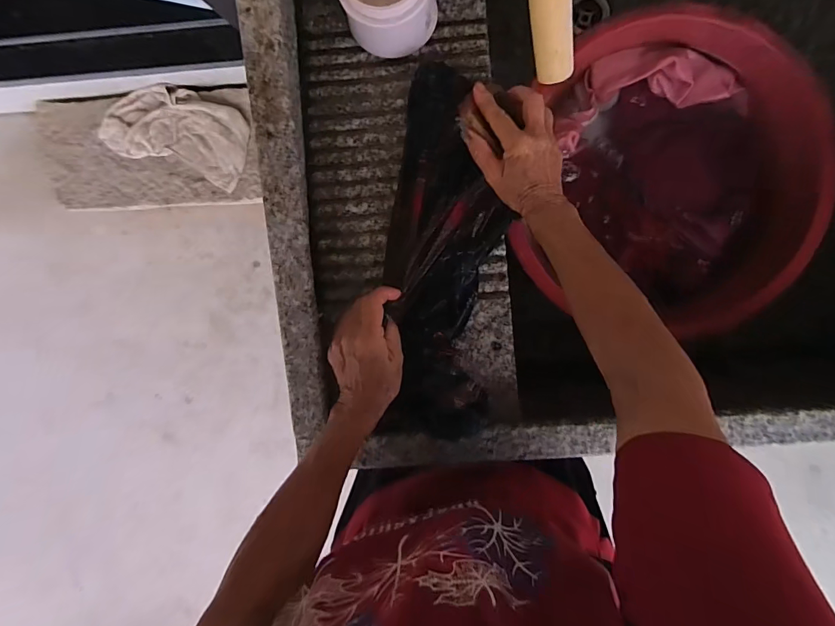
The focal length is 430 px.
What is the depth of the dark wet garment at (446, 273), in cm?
46.9
